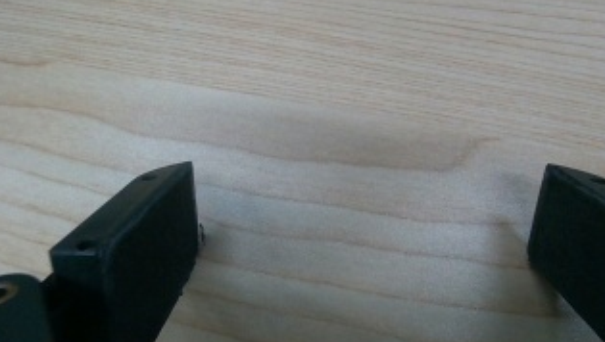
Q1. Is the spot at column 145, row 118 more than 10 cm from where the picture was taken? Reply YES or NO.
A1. YES

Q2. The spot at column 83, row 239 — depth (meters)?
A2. 0.064 m

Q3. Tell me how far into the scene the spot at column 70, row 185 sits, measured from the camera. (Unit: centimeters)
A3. 11.3 cm

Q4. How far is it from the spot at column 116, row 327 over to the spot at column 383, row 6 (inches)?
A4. 4.8 in

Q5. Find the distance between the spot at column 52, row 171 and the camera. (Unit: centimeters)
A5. 11.5 cm

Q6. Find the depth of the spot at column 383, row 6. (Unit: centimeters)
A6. 13.8 cm

